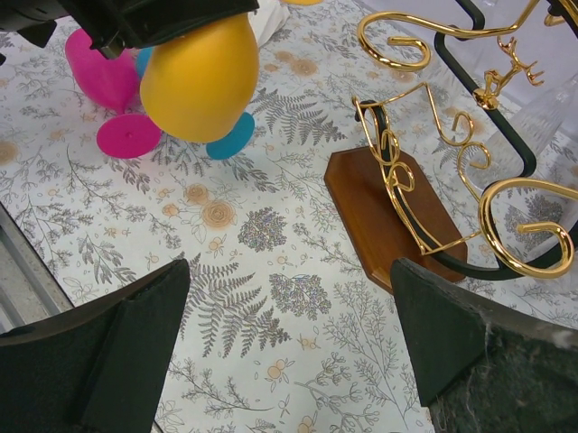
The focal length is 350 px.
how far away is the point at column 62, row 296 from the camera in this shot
0.367 m.
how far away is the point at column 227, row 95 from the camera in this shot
0.249 m.
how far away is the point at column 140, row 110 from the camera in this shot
0.504 m.
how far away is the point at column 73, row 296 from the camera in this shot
0.368 m.
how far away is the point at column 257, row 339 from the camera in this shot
0.366 m.
